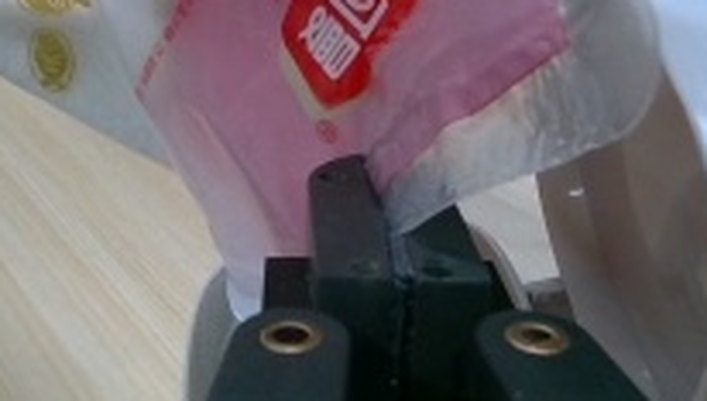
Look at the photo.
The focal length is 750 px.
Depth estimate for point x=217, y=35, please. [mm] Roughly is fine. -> 135 millimetres
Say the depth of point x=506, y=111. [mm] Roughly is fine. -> 88 millimetres
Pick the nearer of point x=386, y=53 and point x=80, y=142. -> point x=386, y=53
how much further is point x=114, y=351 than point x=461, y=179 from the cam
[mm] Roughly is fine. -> 199 millimetres
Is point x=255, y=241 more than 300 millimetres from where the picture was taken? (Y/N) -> N
